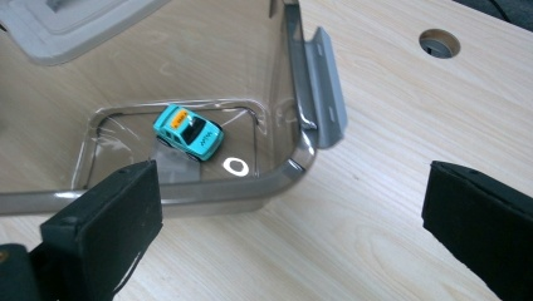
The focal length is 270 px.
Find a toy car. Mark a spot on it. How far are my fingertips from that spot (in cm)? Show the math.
Where the fingertips would meet: at (287, 166), depth ≈ 11.2 cm
Toy car: at (187, 133), depth ≈ 25.4 cm
Forward = object depth − fingertip depth = 25.4 − 11.2 = 14.2 cm
Right of the fingertips ≈ -8.1 cm
Down from the fingertips ≈ -2.2 cm
Total distance = √(forward² + right² + down²) = √(14.2² + (-8.1)² + (-2.2)²) = 16.5 cm
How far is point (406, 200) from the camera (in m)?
0.257
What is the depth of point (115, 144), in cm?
28.5
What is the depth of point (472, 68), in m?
0.323
